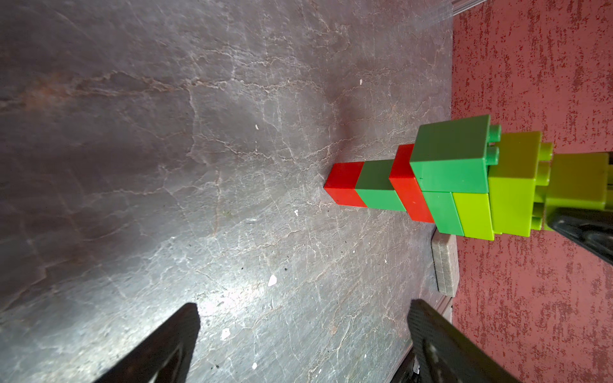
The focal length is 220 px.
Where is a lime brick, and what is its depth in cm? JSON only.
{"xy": [471, 204], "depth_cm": 14.6}
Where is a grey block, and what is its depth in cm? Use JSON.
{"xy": [443, 241], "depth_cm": 47.9}
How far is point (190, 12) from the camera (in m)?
0.136
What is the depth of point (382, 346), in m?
0.337
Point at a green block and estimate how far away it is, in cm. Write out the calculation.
Location: (452, 157)
Edge pixels: (453, 191), (456, 120)
Apparent span = √((456 − 453)² + (191 − 120)²) = 71 px
Actual span ≈ 4.3 cm
Distance = focal length × actual span / apparent span = 220 × 4.3 / 71 = 13.3 cm
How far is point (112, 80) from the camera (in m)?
0.111
